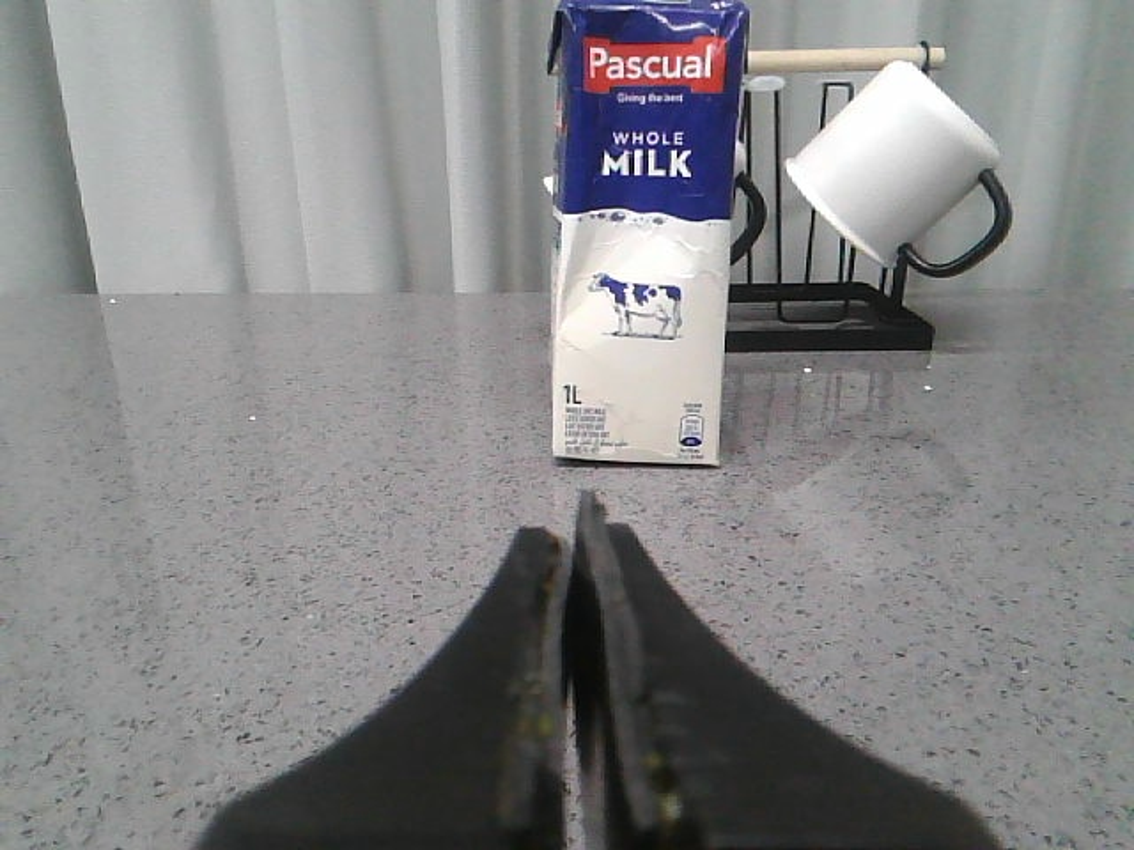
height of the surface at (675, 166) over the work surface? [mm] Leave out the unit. 133
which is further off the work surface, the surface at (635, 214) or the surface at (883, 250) surface at (635, 214)
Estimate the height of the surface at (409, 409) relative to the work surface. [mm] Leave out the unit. 0
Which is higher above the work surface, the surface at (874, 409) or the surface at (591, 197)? surface at (591, 197)
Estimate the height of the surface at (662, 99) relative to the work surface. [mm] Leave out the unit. 158
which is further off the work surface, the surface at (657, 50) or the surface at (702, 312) surface at (657, 50)
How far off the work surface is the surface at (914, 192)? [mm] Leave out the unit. 102
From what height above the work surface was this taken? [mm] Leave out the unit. 168
